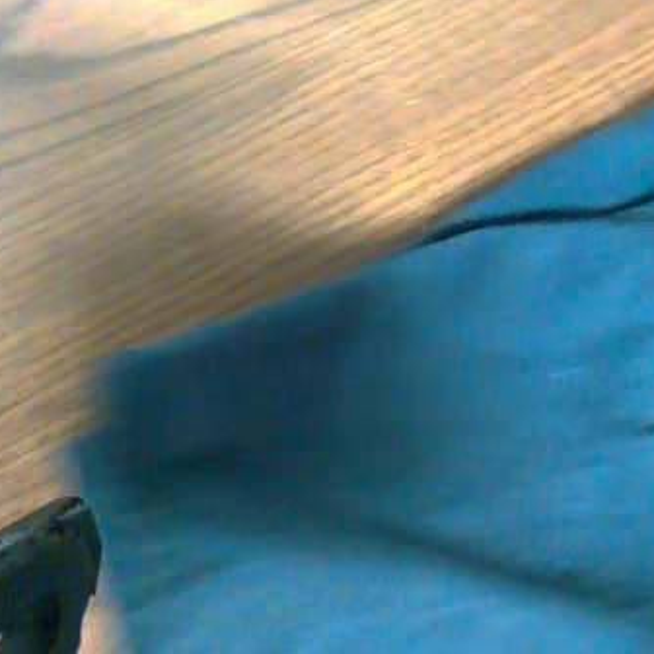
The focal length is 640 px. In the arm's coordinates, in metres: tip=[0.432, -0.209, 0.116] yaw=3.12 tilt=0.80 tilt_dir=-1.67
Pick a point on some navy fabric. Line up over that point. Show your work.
Navy fabric: pixel (401, 468)
Spot straight below the gripper: (362, 527)
Error right in the picture ≈ 0.014 m
Error up in the picture ≈ 0.019 m
Picture right, in the arm's axes = (cos(yaw), sin(yaw)) = (cos(3.12), sin(3.12)) = (-1.000, 0.022)
Picture up, in the arm's axes = (-sin(yaw), cos(yaw)) = (-0.022, -1.000)
Move = error right × picture right + error up × picture up = 0.014 × (-1.000, 0.022) + 0.019 × (-0.022, -1.000) = (-0.014, -0.019) m
Target = tip + move = (0.432, -0.209) + (-0.014, -0.019) = (0.418, -0.228) m
Distance to move = √((-0.014)² + (-0.019)²) = 0.024 m
Lined up already (within 0.02 m)? 0.024 ≥ 0.02, so no
